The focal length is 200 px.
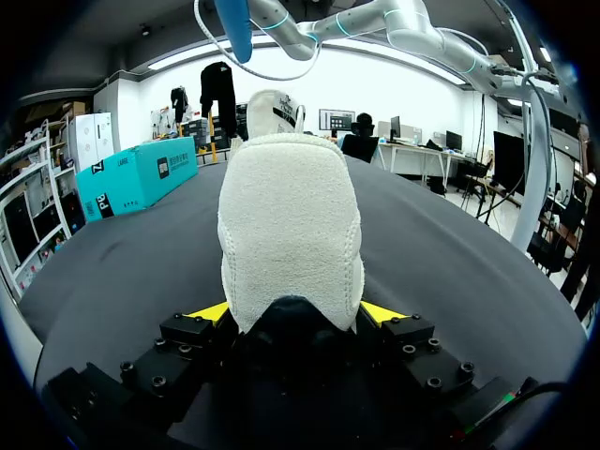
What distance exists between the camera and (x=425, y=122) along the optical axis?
9.702 feet

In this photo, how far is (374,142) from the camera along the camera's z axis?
204.9 cm

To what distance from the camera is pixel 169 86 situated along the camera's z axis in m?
2.215

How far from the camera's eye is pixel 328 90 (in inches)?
103.66

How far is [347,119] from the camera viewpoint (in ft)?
9.241

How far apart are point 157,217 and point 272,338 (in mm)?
372

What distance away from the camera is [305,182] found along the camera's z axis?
67mm

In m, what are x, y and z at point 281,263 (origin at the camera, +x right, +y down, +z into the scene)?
(-0.006, 0.012, 0.069)

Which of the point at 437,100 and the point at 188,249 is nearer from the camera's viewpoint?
the point at 188,249

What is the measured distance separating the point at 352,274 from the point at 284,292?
0.027 meters

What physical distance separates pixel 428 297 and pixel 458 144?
482.1 centimetres

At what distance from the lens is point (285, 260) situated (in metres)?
0.069

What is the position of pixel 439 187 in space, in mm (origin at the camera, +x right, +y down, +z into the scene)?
(2564, -781, 2887)

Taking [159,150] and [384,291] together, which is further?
[159,150]

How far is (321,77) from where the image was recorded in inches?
99.10

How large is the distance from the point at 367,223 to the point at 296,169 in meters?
0.217

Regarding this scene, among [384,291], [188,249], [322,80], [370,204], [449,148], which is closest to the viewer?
[384,291]

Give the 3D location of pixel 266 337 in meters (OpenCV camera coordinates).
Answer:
(-0.012, 0.042, 0.068)

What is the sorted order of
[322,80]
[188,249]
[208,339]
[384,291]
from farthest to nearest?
[322,80] → [188,249] → [384,291] → [208,339]

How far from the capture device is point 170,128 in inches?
100.87

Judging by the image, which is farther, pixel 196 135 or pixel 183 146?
pixel 196 135

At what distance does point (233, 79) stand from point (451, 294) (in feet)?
11.569

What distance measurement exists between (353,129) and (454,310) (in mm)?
2315
